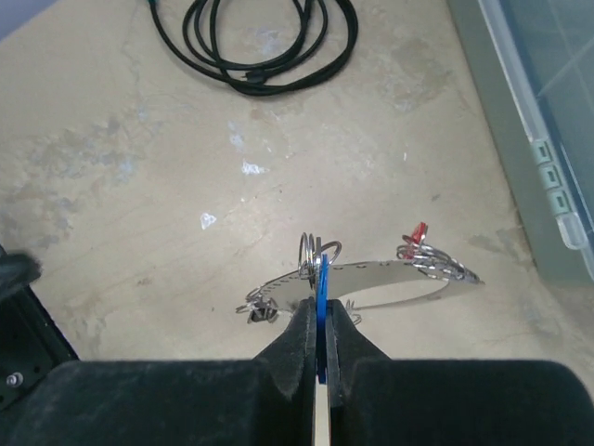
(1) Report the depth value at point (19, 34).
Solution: 50.1 centimetres
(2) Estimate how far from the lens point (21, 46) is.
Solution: 49.6 centimetres
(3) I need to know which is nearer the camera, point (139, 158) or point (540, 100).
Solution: point (540, 100)
